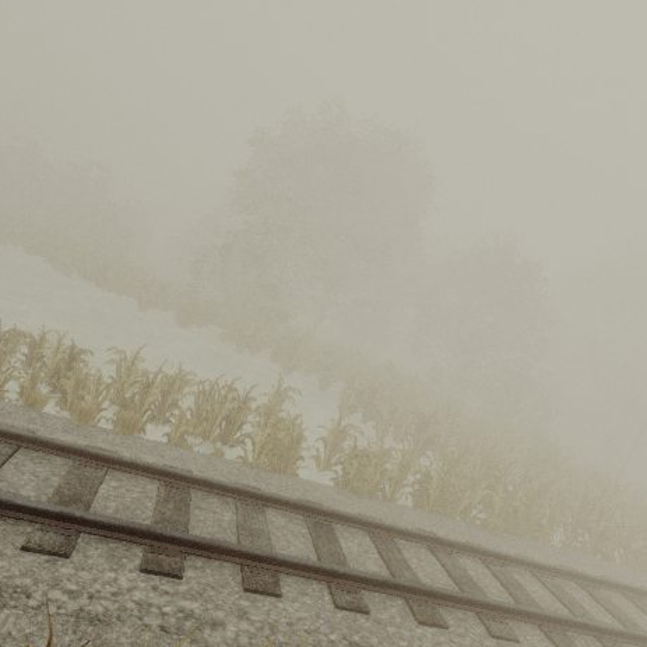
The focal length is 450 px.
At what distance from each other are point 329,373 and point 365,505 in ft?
37.4

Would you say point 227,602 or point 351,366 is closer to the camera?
point 227,602

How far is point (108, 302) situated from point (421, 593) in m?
21.6

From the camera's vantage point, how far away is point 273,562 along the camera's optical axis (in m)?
5.82

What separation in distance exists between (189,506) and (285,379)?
48.2 ft

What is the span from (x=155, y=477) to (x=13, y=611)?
2.73 metres

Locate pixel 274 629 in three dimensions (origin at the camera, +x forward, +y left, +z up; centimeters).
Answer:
(499, 55, -342)

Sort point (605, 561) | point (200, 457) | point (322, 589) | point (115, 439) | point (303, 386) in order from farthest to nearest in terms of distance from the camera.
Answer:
1. point (303, 386)
2. point (605, 561)
3. point (200, 457)
4. point (115, 439)
5. point (322, 589)

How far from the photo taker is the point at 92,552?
16.2ft

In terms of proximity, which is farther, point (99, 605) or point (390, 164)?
point (390, 164)

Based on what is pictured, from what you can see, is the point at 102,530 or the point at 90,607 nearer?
the point at 90,607

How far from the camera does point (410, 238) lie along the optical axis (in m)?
30.0

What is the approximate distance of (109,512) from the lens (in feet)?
18.7

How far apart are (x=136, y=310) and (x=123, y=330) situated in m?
5.15

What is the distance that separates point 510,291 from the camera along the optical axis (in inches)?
1092

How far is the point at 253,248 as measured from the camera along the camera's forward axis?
2409cm

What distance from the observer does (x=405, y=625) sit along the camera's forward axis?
19.2ft

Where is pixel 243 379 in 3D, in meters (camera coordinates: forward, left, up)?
(18.48, 3.33, -2.32)

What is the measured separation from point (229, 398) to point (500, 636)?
270 inches

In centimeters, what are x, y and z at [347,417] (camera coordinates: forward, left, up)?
(1850, -96, -387)

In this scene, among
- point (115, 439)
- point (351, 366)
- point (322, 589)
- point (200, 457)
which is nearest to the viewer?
point (322, 589)
